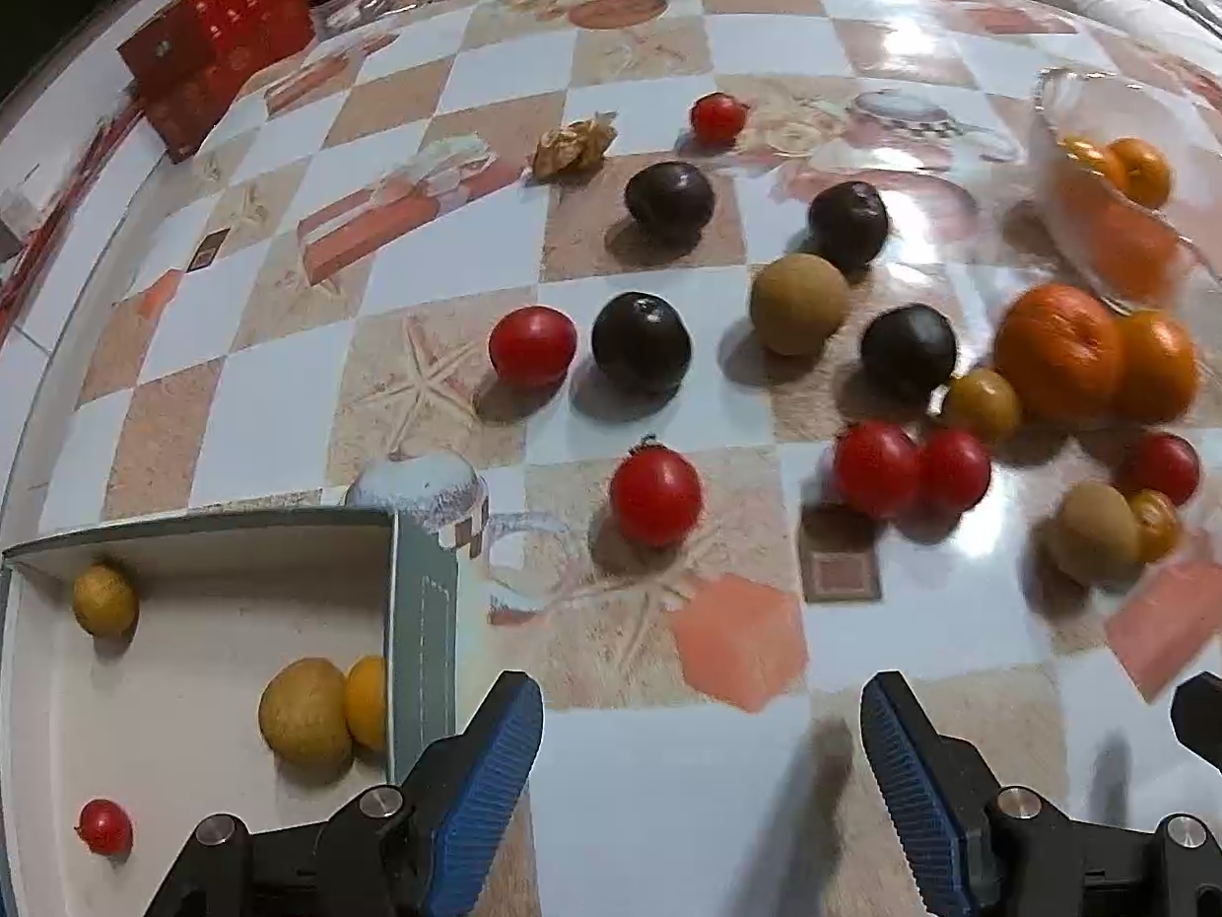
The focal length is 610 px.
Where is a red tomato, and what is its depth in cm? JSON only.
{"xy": [653, 493], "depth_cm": 13.3}
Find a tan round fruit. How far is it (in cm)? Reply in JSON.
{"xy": [303, 702], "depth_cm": 11.1}
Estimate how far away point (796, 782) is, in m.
0.128
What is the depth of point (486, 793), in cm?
8.5
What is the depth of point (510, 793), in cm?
9.7
